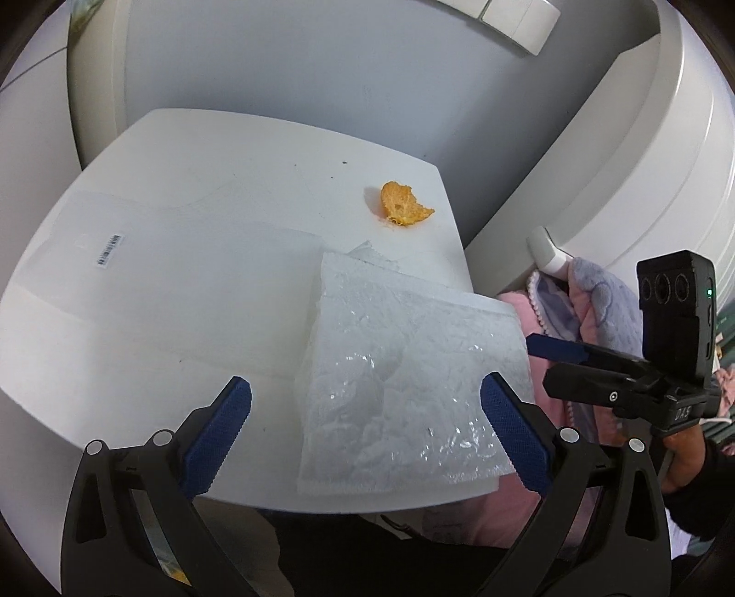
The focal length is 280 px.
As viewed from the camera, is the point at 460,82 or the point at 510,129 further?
the point at 510,129

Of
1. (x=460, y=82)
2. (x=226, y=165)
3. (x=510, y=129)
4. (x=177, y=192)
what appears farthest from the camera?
(x=510, y=129)

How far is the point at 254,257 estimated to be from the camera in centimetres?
16.1

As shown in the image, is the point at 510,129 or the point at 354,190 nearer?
the point at 354,190

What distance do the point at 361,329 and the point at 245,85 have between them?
1.056 ft

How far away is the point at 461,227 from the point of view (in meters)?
0.449

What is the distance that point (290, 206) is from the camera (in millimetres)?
194

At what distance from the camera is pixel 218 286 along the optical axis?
0.467 feet

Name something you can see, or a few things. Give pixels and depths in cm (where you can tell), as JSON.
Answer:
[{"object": "orange peel", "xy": [402, 205], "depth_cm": 21.9}, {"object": "crinkled clear plastic bag", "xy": [404, 386]}, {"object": "white bedside cabinet", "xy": [195, 165], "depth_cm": 18.6}, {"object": "white headboard", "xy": [643, 152]}]

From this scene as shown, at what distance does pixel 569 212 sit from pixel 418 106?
0.710 ft

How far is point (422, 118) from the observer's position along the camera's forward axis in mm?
296

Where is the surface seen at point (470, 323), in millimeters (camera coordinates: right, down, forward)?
(62, 13, 160)

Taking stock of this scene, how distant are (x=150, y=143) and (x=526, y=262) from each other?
43.1 centimetres

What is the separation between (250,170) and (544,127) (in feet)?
1.225

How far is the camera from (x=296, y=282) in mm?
161

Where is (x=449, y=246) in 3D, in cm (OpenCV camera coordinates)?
(7.2, -4.6, 23.3)

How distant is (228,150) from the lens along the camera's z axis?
21.0cm

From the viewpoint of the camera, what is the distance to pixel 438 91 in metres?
0.262
